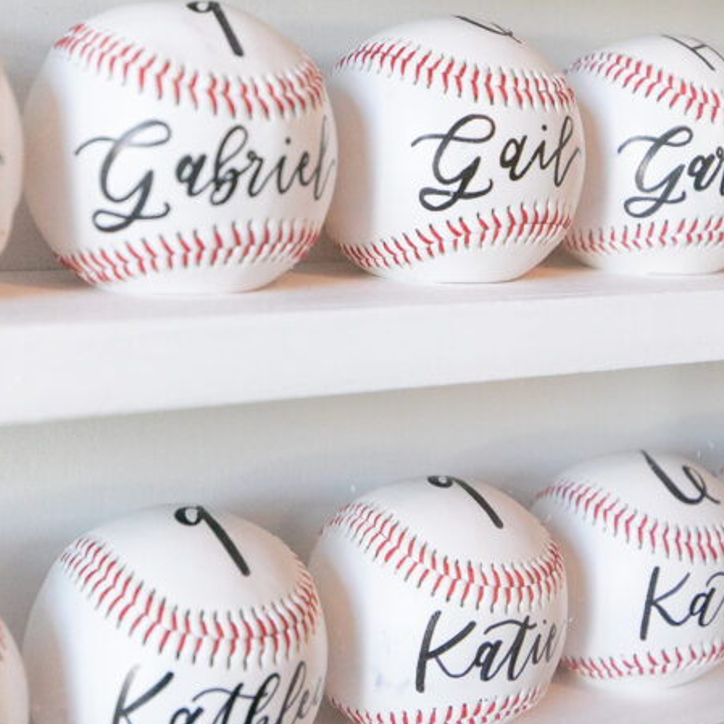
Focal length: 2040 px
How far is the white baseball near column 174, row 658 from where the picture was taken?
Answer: 19.0 inches
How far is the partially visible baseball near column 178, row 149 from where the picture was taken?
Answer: 18.3 inches
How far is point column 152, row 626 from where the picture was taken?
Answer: 19.1 inches
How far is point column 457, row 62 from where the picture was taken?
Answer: 20.4 inches
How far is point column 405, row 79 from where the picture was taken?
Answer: 20.4 inches
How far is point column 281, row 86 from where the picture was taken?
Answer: 18.9 inches
